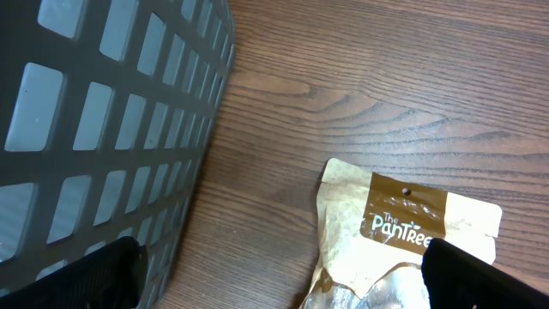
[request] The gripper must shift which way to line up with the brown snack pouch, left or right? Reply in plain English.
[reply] With the gripper as reference, the brown snack pouch sits to the right.
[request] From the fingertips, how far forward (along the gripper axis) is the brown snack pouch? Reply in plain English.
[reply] The gripper's remaining advance to be level with the brown snack pouch is 12.7 centimetres.
